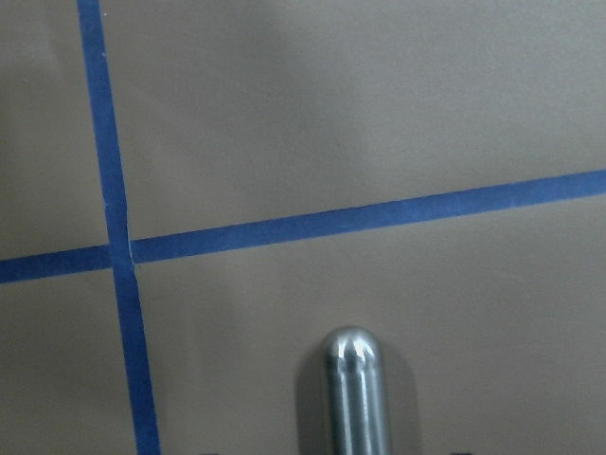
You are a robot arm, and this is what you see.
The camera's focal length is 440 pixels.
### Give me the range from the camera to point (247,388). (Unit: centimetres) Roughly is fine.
Estimated at 18 centimetres.

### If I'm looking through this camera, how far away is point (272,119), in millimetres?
Looks like 181 millimetres.

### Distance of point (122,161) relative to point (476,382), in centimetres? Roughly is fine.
The distance is about 17 centimetres.

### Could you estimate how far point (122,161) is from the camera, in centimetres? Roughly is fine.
The camera is 18 centimetres from point (122,161).

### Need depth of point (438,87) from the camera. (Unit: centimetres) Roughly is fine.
About 18 centimetres from the camera.

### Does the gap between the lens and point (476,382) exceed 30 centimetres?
No

